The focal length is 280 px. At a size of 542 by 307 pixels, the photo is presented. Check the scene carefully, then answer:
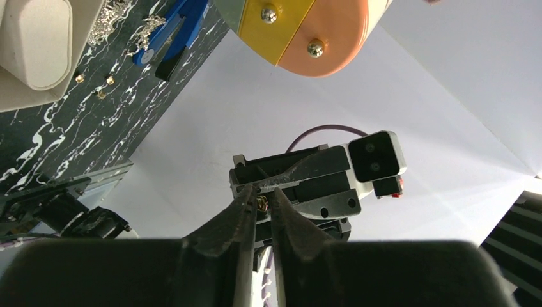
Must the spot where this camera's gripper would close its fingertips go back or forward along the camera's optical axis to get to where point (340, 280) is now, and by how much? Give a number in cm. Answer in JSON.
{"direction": "back", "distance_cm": 11.4}

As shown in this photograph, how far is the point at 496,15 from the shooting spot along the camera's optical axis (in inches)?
21.37

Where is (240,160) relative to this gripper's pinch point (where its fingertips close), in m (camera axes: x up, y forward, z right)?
(0.014, 0.092, -0.020)

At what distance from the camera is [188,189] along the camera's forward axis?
802 millimetres

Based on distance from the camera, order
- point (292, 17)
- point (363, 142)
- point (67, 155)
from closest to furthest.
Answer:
point (363, 142)
point (292, 17)
point (67, 155)

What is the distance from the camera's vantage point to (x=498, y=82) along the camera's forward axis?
658 mm

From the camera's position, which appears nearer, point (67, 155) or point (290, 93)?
point (67, 155)

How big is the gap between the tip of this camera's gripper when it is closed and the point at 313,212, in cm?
7.7

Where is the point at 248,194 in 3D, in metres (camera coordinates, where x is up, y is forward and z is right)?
(-0.017, 0.125, -0.008)

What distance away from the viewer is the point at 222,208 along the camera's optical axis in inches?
32.03

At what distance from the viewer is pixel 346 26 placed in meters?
0.315

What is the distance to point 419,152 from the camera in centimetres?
79.9

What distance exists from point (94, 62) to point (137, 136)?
359mm

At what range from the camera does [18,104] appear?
18.0 centimetres

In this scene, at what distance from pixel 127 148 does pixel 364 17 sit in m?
0.613

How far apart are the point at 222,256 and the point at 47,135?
43.2 cm

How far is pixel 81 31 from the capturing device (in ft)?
0.602

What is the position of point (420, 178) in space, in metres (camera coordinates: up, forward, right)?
(-0.065, 0.809, 0.456)

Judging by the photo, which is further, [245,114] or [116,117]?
[245,114]

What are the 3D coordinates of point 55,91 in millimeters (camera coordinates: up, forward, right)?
(47, 201, -155)

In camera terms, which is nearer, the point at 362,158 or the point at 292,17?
the point at 362,158

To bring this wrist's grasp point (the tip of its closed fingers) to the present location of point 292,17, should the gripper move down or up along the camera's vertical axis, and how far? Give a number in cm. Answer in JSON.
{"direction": "up", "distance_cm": 19.2}

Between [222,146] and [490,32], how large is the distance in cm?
67.7

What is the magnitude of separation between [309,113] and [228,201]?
343 millimetres

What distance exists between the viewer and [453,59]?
690 mm

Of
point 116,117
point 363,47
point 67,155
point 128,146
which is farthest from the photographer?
point 363,47

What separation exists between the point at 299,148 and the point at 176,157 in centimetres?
35.3
